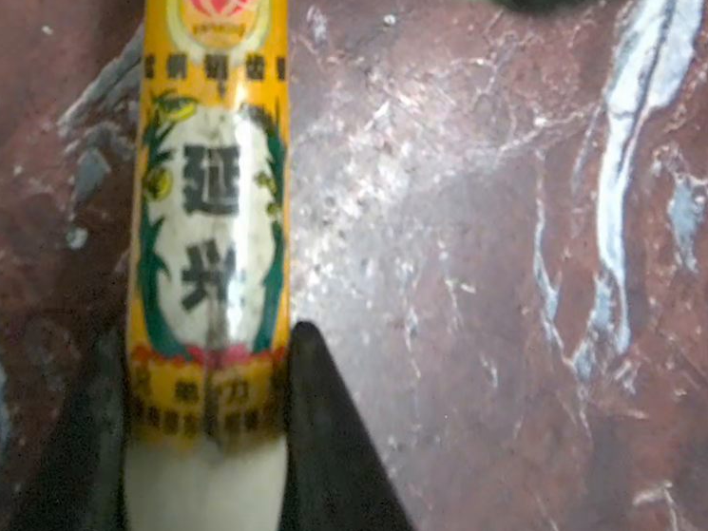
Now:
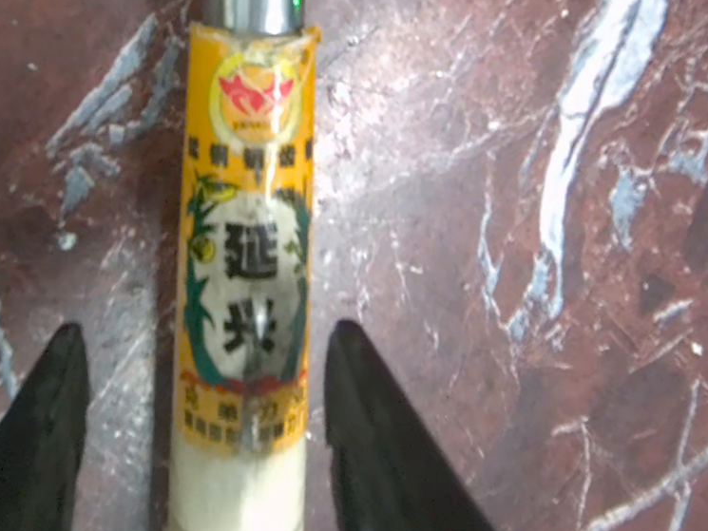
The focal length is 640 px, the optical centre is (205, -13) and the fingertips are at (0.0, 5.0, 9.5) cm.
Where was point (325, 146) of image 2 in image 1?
[363, 136]
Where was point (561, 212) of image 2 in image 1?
[618, 224]
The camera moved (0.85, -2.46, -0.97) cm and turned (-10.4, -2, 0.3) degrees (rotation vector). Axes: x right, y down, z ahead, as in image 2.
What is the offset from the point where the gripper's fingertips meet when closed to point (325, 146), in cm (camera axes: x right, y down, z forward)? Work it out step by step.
Same point in image 1: (363, 136)
Lens distortion: small
Without the rotation = (363, 136) rotated by (10.4, 2, -0.3) degrees = (383, 17)
Shift in y = 17 - 146 = -129 px
Pixels from centre = 17 - (-13) = 30 px
Depth = (focal length * move down - pixels from centre * move ahead) / shift = (640 * (-2.46) - 30 * (-0.97)) / (-129) = (-1574.4 - (-29.1)) / (-129) = -1545.3 / (-129) = 12.0 cm
Right of the camera: about 2.2 cm
Down from the camera: about 2.8 cm
Offset = (right, down, depth) - fingertips = (2.2, 2.8, 12.0) - (0.0, 5.0, 9.5) = (2.2, -2.2, 2.5) cm
Between the fingers? no
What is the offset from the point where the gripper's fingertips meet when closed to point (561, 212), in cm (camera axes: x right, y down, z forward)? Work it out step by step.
Same point in image 1: (618, 224)
Lens distortion: small
Without the rotation = (618, 224) rotated by (10.4, 2, -0.3) degrees = (630, 101)
Shift in y = 101 - 212 = -111 px
Pixels from centre = 101 - (-13) = 114 px
Depth = (focal length * move down - pixels from centre * move ahead) / shift = (640 * (-2.46) - 114 * (-0.97)) / (-111) = (-1574.4 - (-110.58)) / (-111) = -1463.82 / (-111) = 13.2 cm
Right of the camera: about 7.3 cm
Down from the camera: about 4.4 cm
Offset = (right, down, depth) - fingertips = (7.3, 4.4, 13.2) - (0.0, 5.0, 9.5) = (7.3, -0.6, 3.7) cm
Between the fingers? no
